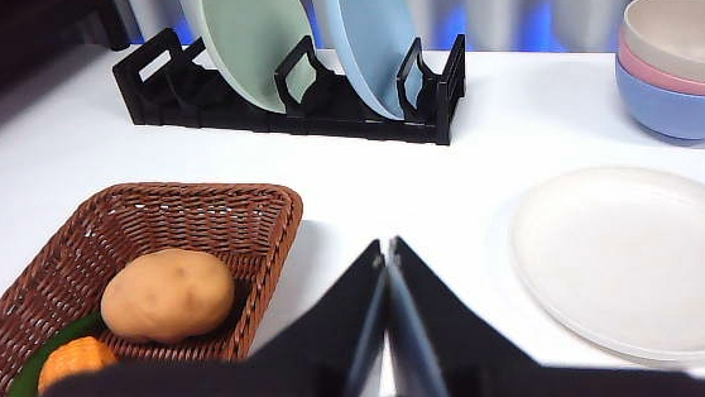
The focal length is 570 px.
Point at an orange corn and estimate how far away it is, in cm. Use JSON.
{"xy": [75, 359], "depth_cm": 35.2}
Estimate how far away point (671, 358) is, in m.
0.374
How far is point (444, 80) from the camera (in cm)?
59.7
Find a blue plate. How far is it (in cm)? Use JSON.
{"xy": [372, 25], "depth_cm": 65.1}
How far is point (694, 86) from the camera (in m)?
0.517
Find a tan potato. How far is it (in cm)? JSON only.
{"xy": [168, 293], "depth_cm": 38.9}
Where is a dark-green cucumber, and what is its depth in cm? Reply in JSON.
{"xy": [30, 386], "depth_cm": 37.2}
